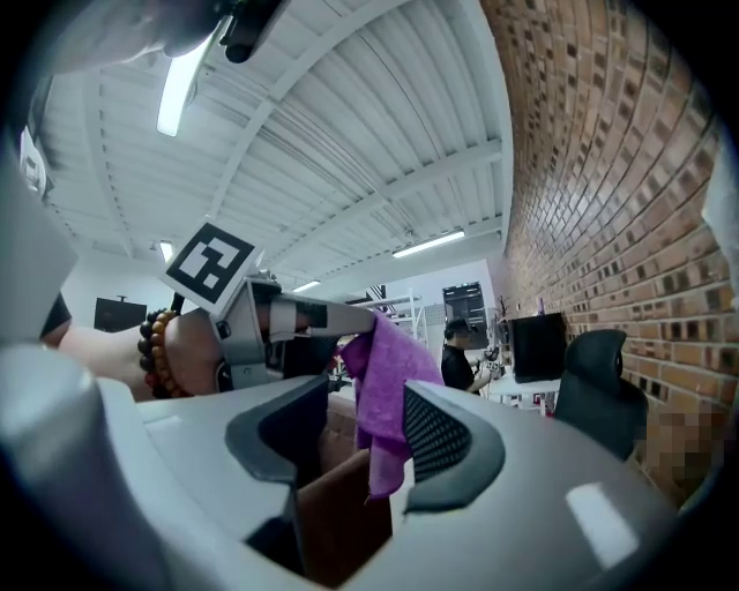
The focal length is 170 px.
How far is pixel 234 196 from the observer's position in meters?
2.147

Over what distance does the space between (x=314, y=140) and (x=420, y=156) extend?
1.354 metres

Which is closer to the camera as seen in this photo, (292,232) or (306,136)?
(306,136)

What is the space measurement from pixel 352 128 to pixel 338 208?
1371 millimetres

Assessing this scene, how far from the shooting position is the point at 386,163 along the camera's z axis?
2.066m

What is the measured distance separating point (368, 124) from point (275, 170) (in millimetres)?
1321

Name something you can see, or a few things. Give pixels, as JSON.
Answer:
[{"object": "cloth", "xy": [387, 382]}]

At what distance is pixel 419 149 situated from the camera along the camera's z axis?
1.871 meters

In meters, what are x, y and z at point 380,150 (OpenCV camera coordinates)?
(0.170, -1.602, 1.883)

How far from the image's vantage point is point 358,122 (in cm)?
151.1

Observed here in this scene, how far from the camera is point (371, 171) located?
2.182 meters

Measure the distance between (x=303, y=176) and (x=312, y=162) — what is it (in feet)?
0.880

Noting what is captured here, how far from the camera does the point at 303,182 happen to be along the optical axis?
7.322 ft

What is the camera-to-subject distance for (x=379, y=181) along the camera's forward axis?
235.4 cm

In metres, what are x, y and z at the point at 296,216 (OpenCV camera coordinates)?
(-1.254, -1.107, 2.864)

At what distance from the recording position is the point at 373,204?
8.415ft

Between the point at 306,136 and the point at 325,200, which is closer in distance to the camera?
the point at 306,136
